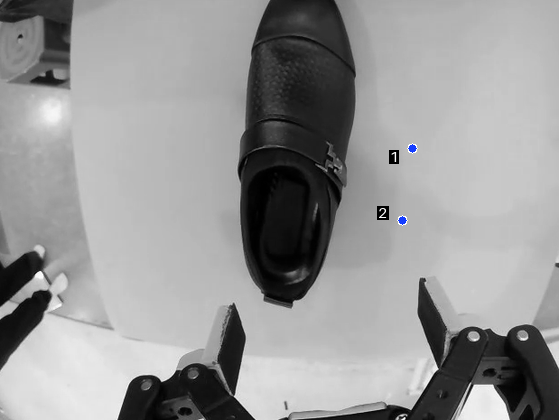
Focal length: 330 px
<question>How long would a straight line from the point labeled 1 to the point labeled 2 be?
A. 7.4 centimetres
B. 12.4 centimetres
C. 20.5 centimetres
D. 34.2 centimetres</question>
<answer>A</answer>
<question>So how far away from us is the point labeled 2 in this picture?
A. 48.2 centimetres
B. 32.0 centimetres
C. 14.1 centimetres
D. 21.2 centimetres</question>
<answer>B</answer>
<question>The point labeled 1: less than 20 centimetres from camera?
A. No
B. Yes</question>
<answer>A</answer>
